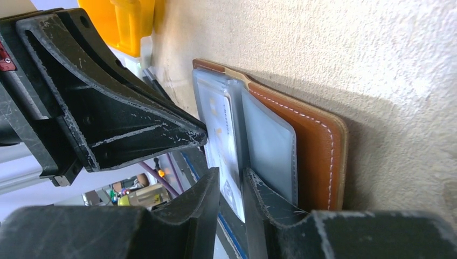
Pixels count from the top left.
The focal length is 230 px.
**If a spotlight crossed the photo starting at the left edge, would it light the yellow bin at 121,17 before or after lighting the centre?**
before

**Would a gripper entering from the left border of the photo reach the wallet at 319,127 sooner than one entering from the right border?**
no

